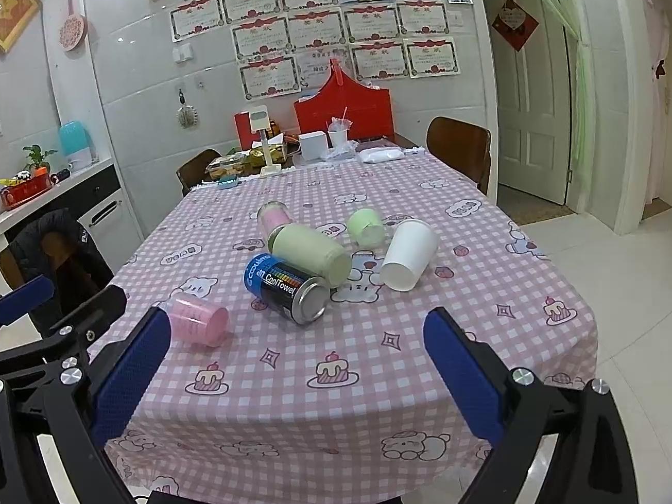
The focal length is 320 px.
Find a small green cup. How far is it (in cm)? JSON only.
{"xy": [365, 227], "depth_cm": 50.8}
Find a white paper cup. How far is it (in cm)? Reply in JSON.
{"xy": [408, 254], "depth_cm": 39.9}
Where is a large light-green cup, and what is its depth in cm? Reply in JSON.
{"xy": [312, 254], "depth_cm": 43.3}
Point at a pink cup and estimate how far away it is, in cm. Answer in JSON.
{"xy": [199, 323], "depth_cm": 36.1}
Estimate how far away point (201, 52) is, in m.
1.366
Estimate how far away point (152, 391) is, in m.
0.318
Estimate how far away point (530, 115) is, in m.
1.815
